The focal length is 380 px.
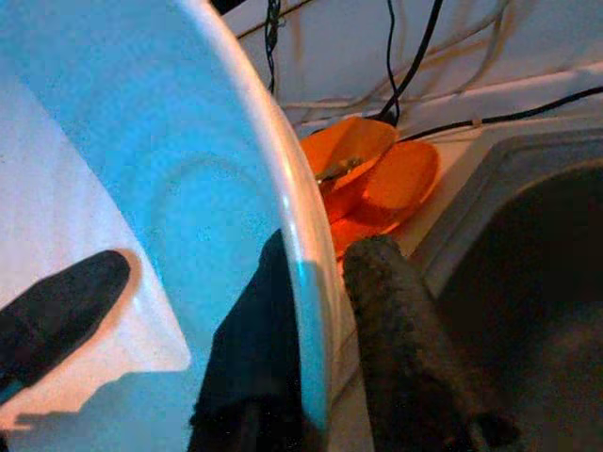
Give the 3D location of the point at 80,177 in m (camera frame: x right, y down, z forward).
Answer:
(-0.085, -0.017, 0.144)

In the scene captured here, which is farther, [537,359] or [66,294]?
[537,359]

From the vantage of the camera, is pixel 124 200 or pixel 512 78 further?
pixel 512 78

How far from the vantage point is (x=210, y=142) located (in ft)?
0.36

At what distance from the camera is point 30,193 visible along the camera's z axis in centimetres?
14.5

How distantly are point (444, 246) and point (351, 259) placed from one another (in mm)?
213

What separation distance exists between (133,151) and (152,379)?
8.2 centimetres

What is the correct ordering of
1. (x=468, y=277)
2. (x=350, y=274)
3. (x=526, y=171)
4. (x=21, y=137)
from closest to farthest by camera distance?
(x=350, y=274)
(x=21, y=137)
(x=468, y=277)
(x=526, y=171)

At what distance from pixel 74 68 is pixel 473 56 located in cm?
42.1

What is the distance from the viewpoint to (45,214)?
147 millimetres

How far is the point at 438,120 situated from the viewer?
0.47 m

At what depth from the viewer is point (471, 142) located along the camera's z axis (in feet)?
1.34

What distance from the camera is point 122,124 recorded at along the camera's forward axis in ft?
0.39

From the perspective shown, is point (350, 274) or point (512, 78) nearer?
point (350, 274)

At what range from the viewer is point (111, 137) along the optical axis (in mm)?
126

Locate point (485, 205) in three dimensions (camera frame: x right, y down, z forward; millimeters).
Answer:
(152, -13, 307)

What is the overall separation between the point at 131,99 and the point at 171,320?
8.6 cm

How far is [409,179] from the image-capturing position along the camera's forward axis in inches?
14.54

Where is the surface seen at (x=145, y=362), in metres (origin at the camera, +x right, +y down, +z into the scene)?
(-0.060, 0.055, 0.146)

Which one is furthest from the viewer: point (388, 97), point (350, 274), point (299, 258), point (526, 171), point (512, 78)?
point (388, 97)

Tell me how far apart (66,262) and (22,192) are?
0.03 m

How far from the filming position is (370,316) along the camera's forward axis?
0.07 m
